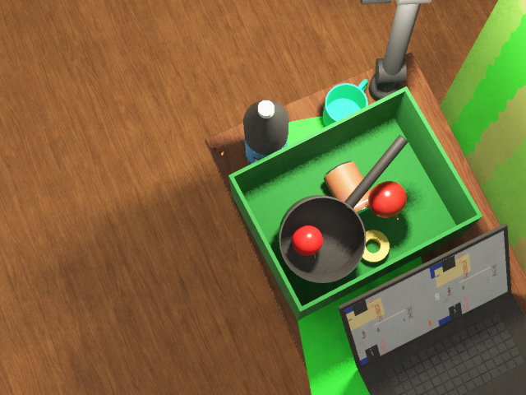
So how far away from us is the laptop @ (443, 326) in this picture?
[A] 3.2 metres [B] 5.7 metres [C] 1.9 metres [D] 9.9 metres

C

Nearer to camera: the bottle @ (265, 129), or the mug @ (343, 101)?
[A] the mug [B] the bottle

B

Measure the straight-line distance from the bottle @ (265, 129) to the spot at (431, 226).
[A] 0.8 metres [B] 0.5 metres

B

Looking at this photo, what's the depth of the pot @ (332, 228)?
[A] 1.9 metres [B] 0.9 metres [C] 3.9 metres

A

